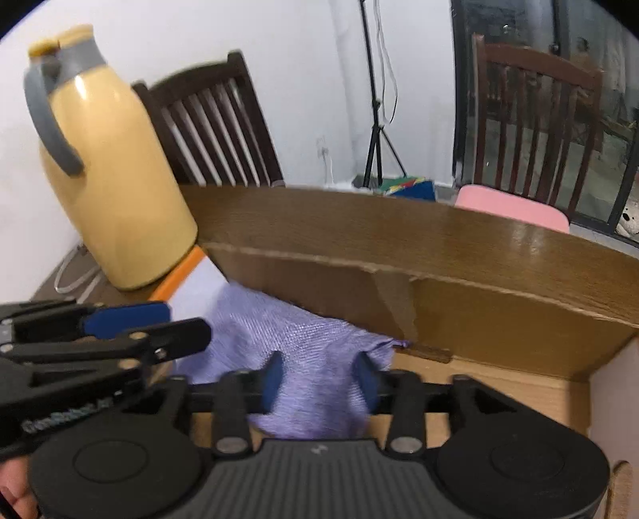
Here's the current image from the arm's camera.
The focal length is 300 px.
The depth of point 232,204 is 40 cm.
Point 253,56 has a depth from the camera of 75 cm.
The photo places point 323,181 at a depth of 142 cm.
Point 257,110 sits 77 cm from the camera.
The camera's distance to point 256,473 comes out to 5 cm.
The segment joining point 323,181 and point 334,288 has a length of 134 cm.
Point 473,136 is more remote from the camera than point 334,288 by 118 cm.
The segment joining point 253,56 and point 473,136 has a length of 127 cm.
